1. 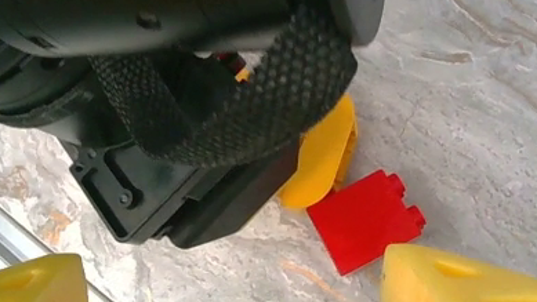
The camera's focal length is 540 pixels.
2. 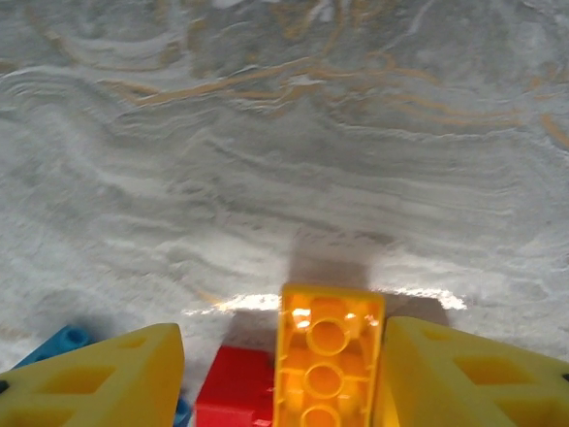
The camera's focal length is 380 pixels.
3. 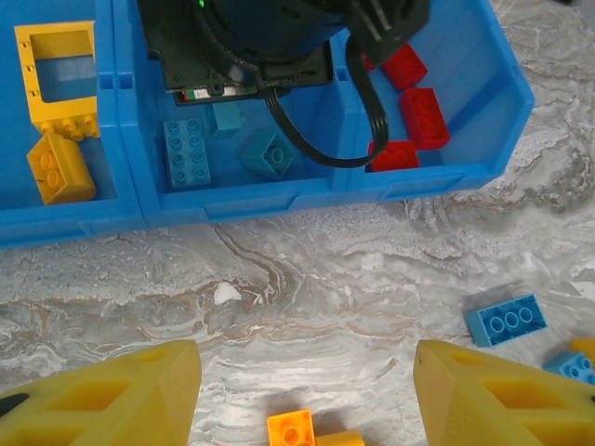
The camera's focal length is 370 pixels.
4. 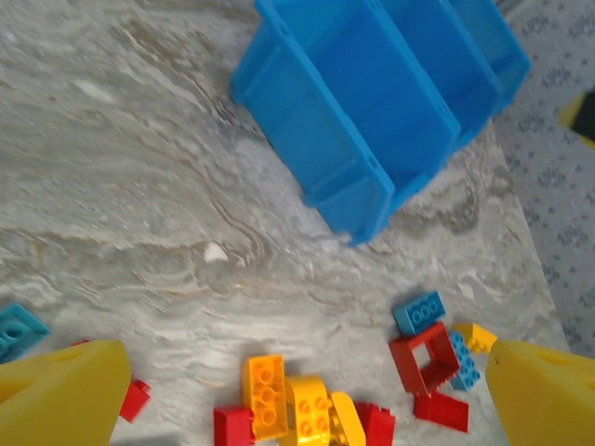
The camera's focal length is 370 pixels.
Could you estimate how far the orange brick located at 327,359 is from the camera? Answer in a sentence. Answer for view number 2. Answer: I'd say 0.121 m.
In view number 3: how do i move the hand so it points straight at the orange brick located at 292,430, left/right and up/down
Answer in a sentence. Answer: Move the gripper 0.009 m left and 0.171 m down.
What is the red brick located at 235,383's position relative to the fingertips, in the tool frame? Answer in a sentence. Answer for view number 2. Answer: The red brick located at 235,383 is 0.016 m left, 0.040 m down and 0.019 m forward.
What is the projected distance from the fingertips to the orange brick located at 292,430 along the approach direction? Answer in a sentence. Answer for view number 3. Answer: I'd say 0.100 m.
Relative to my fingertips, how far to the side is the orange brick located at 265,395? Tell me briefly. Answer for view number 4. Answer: Roughly 0.034 m left for the orange brick located at 265,395.
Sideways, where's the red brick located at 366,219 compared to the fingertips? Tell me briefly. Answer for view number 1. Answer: Approximately 0.059 m right.
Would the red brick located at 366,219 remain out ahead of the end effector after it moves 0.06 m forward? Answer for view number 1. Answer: yes
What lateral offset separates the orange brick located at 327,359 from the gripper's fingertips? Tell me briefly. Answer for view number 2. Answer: Approximately 0.014 m right.
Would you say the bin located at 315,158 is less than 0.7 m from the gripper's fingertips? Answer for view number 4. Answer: yes
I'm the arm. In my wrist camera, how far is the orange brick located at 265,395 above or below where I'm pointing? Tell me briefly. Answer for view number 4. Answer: Just 0.192 m down.
